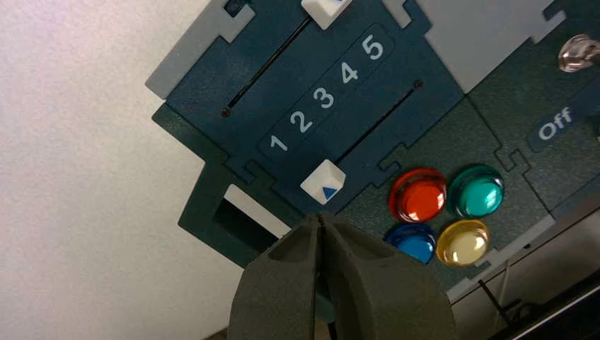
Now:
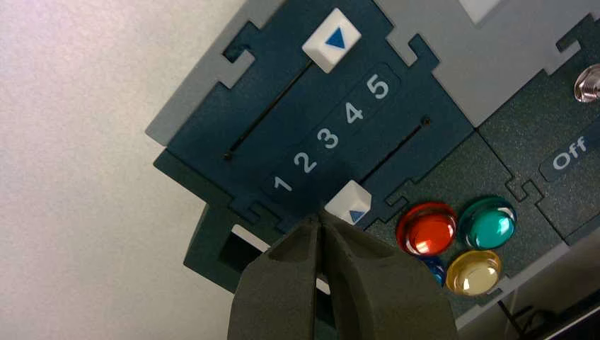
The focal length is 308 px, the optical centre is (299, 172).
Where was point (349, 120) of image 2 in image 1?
[345, 80]
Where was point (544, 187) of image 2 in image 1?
[531, 157]
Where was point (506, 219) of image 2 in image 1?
[495, 188]
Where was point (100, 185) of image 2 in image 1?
[95, 157]
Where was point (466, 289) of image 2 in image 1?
[456, 259]
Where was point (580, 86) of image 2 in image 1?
[564, 55]
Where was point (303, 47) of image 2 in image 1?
[302, 1]
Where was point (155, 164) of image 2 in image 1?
[153, 118]
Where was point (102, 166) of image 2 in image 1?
[98, 138]
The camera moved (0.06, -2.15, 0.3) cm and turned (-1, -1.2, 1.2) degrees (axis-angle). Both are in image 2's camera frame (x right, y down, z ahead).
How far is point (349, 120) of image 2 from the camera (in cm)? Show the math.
Same point in image 1: (345, 80)
Lens distortion: small
With the camera's turn undone = (345, 80) rotated by (1, 1.2, -1.2) degrees = (350, 73)
Parallax in y = 73 - 120 = -47 px
Pixels from centre = 73 - 172 = -99 px
Depth = (focal length * move down - pixels from centre * move ahead) / parallax = (308 * (-2.15) - (-99) * 0.3) / (-47) = (-662.2 - (-29.7)) / (-47) = -632.5 / (-47) = 13.5 cm
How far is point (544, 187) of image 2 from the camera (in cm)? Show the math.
Same point in image 1: (531, 157)
Lens distortion: small
With the camera's turn undone = (531, 157) rotated by (1, 1.2, -1.2) degrees = (541, 146)
Parallax in y = 146 - 187 = -41 px
Pixels from centre = 146 - 172 = -26 px
Depth = (focal length * move down - pixels from centre * move ahead) / parallax = (308 * (-2.15) - (-26) * 0.3) / (-41) = (-662.2 - (-7.8)) / (-41) = -654.4 / (-41) = 16.0 cm
